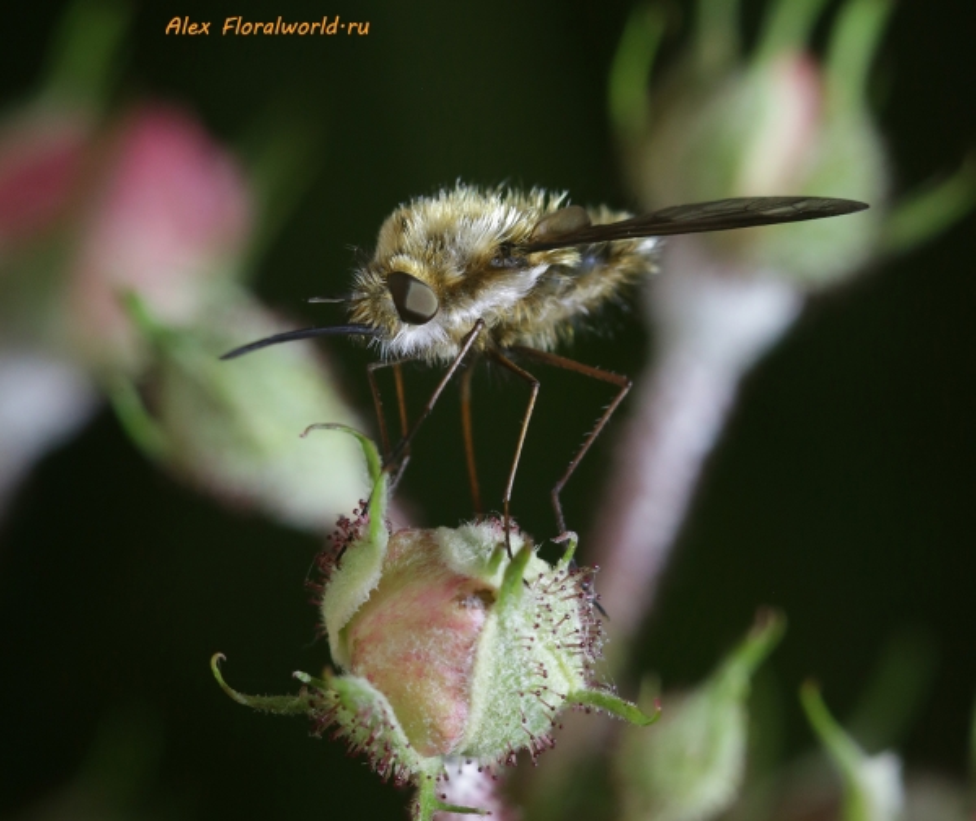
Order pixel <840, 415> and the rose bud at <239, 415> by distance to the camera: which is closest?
The rose bud at <239, 415>.
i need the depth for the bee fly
Approx. 5.2 cm.
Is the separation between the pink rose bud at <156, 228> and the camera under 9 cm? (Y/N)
Y.
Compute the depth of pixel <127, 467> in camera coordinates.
Approx. 7.5 cm.
